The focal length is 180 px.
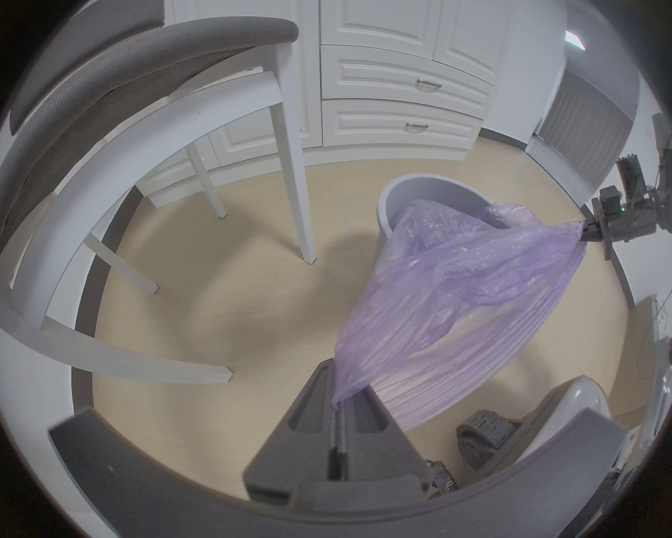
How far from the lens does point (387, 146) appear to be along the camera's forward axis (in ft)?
2.229

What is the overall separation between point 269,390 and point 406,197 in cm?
43.7

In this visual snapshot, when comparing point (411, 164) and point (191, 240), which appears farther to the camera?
point (411, 164)

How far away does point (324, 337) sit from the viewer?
0.366 m

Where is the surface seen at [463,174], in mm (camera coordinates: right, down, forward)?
(635, -475, 718)

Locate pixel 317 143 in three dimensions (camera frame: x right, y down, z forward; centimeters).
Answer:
(-6.8, -48.5, 60.5)

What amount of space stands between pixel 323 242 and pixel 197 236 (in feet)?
1.403

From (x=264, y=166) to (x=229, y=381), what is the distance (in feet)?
2.406

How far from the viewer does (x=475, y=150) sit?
0.930 metres

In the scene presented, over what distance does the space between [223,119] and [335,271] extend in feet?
1.217

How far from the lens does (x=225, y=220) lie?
54.1cm

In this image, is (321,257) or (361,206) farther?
(361,206)

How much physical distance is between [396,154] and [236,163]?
26.95 inches

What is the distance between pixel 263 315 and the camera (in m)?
0.388

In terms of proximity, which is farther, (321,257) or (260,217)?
(260,217)

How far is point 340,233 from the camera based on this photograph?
0.506 meters

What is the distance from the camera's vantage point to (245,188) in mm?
627

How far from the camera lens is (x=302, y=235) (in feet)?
1.197

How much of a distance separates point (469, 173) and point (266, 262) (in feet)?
3.382

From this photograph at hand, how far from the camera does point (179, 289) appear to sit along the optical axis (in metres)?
0.413

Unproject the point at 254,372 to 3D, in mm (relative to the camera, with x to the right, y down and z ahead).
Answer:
(-168, 212, 325)

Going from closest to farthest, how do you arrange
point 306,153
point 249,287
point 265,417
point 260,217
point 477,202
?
point 477,202 < point 265,417 < point 249,287 < point 260,217 < point 306,153

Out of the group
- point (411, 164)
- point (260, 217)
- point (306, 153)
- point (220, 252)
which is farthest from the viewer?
point (411, 164)
